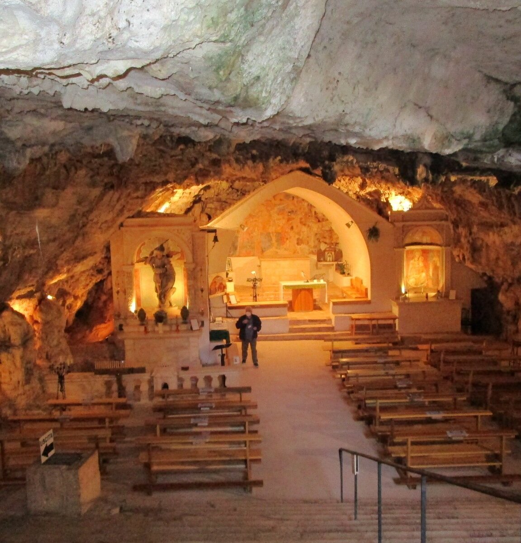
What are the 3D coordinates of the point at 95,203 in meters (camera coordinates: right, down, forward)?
(-3.88, -1.60, 12.35)

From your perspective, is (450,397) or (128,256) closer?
(450,397)

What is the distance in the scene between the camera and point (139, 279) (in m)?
15.8

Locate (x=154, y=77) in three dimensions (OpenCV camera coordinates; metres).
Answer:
(-0.84, -1.54, 4.17)

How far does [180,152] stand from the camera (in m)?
12.7

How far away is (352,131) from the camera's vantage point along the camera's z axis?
562cm

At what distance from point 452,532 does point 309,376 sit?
7.13 m

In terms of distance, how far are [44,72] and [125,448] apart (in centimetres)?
674

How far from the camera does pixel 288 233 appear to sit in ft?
73.9

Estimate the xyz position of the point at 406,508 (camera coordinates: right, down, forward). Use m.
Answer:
(1.91, 3.11, 6.88)

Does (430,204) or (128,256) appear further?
(430,204)

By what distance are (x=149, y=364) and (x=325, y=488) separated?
7.30 m

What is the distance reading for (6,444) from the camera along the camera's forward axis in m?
9.09

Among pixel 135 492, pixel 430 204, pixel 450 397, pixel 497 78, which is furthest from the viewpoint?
pixel 430 204

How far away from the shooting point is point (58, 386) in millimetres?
11102

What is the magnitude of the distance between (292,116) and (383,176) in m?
11.3

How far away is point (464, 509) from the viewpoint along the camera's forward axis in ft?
21.7

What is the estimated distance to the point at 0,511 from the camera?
687 cm

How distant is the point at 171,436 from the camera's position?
7812mm

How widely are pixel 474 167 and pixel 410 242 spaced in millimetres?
8963

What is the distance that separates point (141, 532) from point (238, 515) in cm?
120

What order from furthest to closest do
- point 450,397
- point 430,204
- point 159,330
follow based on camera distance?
1. point 430,204
2. point 159,330
3. point 450,397

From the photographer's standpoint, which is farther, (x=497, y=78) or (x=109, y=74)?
(x=497, y=78)
